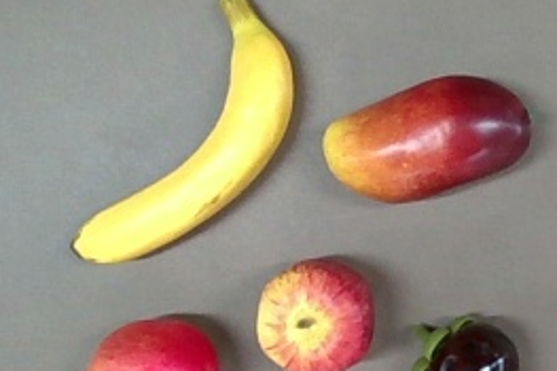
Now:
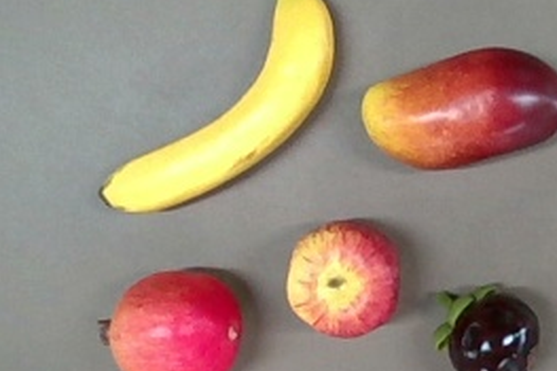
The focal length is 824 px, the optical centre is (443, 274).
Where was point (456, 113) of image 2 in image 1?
[414, 144]
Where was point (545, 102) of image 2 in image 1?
[506, 127]
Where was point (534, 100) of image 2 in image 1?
[494, 126]
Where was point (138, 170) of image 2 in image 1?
[106, 221]
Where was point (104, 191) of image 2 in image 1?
[75, 244]
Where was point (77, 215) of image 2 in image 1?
[51, 269]
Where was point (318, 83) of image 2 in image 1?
[279, 123]
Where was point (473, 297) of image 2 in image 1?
[449, 329]
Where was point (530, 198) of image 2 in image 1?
[502, 224]
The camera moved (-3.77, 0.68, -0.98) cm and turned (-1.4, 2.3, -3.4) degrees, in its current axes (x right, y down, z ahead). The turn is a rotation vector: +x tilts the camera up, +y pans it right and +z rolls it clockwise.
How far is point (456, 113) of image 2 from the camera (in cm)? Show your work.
In image 1: (414, 144)
Lens distortion: small
Without the rotation = (414, 144) rotated by (1.4, -2.3, 3.4) degrees = (389, 121)
Shift in x = 389 - 456 = -67 px
Pixels from centre = 389 - 443 = -54 px
Depth = (focal length × move right - pixels from centre × move ahead) / shift = (824 × (-3.77) - (-54) × (-0.98)) / (-67) = (-3106.48 - 52.92) / (-67) = -3159.4 / (-67) = 47.2 cm
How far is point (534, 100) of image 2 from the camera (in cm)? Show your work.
In image 1: (494, 126)
Lens distortion: small
Without the rotation = (494, 126) rotated by (1.4, -2.3, 3.4) degrees = (470, 108)
Shift in x = 470 - 534 = -64 px
Pixels from centre = 470 - 443 = 27 px
Depth = (focal length × move right - pixels from centre × move ahead) / shift = (824 × (-3.77) - 27 × (-0.98)) / (-64) = (-3106.48 - (-26.46)) / (-64) = -3080.02 / (-64) = 48.1 cm
